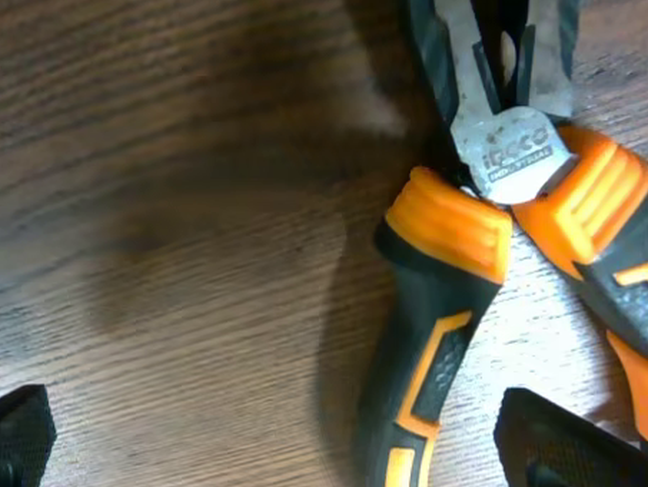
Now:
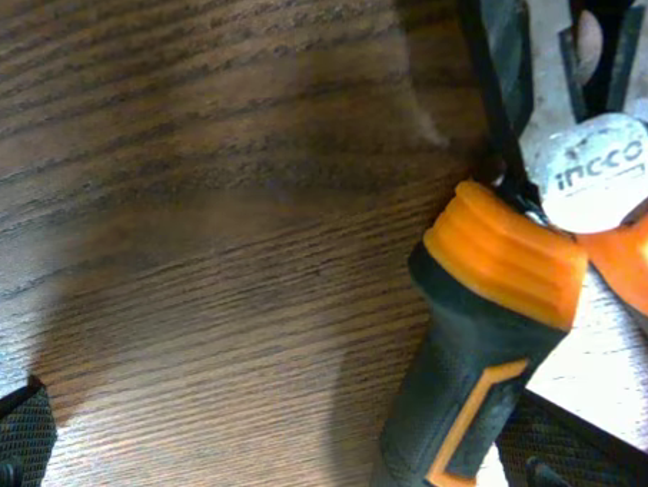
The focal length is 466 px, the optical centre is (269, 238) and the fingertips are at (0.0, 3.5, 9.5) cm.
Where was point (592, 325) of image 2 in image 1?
[537, 292]
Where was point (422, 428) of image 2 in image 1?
[390, 379]
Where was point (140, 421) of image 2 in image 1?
[149, 388]
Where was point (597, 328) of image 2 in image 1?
[541, 295]
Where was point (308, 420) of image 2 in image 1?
[296, 384]
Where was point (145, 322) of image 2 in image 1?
[153, 297]
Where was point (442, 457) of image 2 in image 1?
[407, 401]
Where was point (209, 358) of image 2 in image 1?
[209, 328]
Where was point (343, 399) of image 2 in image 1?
[326, 365]
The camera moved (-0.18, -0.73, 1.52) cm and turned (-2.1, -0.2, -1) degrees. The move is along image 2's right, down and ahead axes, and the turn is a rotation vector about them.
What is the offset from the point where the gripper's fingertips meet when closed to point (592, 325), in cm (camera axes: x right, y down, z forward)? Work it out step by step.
Same point in image 1: (537, 292)
Lens distortion: small
With the camera's turn undone = (537, 292) rotated by (2.1, 0.2, 1) degrees = (537, 280)
Disparity in x = 537 - 592 = -55 px
Pixels from centre = 537 - 269 = 268 px
Depth = (focal length * move right - pixels from centre * move ahead) / disparity = (466 * (-0.18) - 268 * 1.52) / (-55) = (-83.88 - 407.36) / (-55) = -491.24 / (-55) = 8.9 cm
Right of the camera = (x - centre x) * depth / focal length = (592 - 269) * 8.9 / 466 = 6.2 cm
Down from the camera = (y - centre y) * depth / focal length = (325 - 238) * 8.9 / 466 = 1.7 cm
Offset = (right, down, depth) - fingertips = (6.2, 1.7, 8.9) - (0.0, 3.5, 9.5) = (6.2, -1.8, -0.6) cm
Between the fingers? no
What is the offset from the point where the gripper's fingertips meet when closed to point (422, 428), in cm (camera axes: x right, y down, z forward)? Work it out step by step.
Same point in image 1: (390, 379)
Lens distortion: small
With the camera's turn undone = (390, 379) rotated by (2.1, 0.2, 1) degrees = (388, 363)
Disparity in y = 363 - 428 = -65 px
Pixels from centre = 363 - 238 = 125 px
Depth = (focal length * move down - pixels from centre * move ahead) / disparity = (466 * (-0.73) - 125 * 1.52) / (-65) = (-340.18 - 190) / (-65) = -530.18 / (-65) = 8.2 cm
Right of the camera = (x - centre x) * depth / focal length = (422 - 269) * 8.2 / 466 = 2.7 cm
Down from the camera = (y - centre y) * depth / focal length = (428 - 238) * 8.2 / 466 = 3.3 cm
Offset = (right, down, depth) - fingertips = (2.7, 3.3, 8.2) - (0.0, 3.5, 9.5) = (2.7, -0.2, -1.3) cm
Between the fingers? maybe
